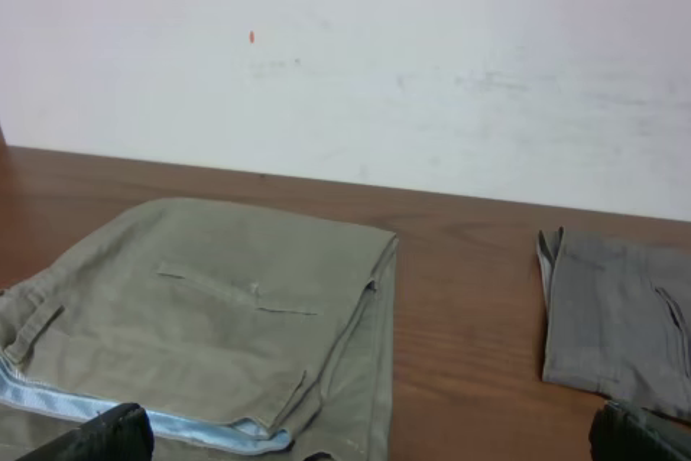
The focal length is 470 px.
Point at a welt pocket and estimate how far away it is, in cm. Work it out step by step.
Pixel: (236, 294)
Edge pixels: (156, 270), (317, 311)
Size in the image = sqrt((317 - 156)**2 + (311 - 270)**2) = 166 px
Real size ~ 12.4 cm
Distance from the camera = focal length * real size / size in the image = 470 * 12.4 / 166 = 35.1 cm
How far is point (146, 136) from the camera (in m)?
0.597
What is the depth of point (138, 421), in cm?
9.0
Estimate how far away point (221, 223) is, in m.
0.417
